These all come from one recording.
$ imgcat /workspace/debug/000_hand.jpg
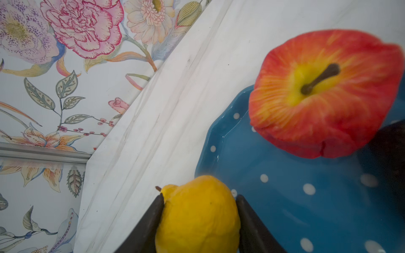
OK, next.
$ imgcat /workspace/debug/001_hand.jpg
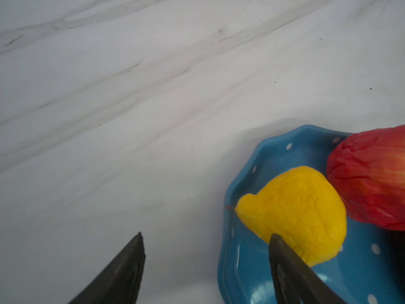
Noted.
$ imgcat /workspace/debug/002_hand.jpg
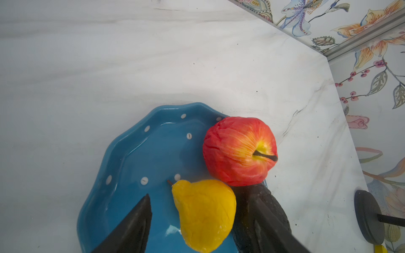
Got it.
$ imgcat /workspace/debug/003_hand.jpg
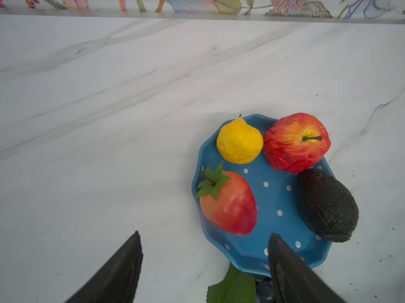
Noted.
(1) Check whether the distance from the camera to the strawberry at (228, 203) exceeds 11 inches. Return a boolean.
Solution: false
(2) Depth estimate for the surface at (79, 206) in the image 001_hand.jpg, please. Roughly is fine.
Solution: The depth is 5 inches.
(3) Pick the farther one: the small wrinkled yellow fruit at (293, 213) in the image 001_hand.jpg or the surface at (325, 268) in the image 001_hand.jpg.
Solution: The more distant is the surface at (325, 268) in the image 001_hand.jpg.
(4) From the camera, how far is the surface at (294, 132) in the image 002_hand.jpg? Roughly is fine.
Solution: It's roughly 12 inches from the lens.
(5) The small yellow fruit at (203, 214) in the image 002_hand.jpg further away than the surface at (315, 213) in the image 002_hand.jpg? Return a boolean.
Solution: false
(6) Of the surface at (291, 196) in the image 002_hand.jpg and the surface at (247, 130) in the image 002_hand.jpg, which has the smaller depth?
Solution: The surface at (247, 130) in the image 002_hand.jpg, by the look of it.
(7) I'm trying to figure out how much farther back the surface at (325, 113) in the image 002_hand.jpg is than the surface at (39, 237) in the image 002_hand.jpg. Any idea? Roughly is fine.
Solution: Approximately 12 inches.
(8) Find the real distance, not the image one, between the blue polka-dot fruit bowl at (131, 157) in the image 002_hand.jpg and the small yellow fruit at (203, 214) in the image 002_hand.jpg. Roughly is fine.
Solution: About 3 inches.
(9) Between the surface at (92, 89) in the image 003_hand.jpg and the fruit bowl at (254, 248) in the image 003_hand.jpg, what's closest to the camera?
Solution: The fruit bowl at (254, 248) in the image 003_hand.jpg is nearer the lens.
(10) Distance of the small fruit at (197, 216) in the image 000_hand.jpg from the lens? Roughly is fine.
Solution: Around 3 inches.
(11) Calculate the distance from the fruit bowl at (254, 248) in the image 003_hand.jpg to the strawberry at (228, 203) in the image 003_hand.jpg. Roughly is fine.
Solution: Best guess: 3 inches.
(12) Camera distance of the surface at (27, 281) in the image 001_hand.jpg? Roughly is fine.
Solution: It's about 5 inches away.
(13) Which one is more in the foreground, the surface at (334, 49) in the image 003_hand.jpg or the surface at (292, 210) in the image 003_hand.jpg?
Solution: The surface at (292, 210) in the image 003_hand.jpg is in front.
